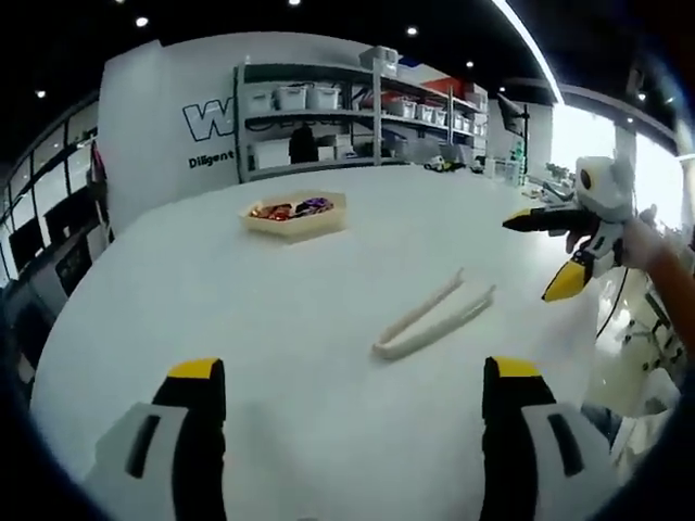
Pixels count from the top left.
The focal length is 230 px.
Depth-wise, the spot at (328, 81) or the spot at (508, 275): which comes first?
Pretty sure it's the spot at (508, 275).
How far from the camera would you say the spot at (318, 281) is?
It's about 24.3cm away.
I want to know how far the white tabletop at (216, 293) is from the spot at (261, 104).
It's about 208.3cm.
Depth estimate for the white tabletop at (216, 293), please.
About 22.1cm from the camera.
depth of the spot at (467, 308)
The depth is 18.5cm.
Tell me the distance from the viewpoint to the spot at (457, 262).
It's roughly 27.2cm from the lens.
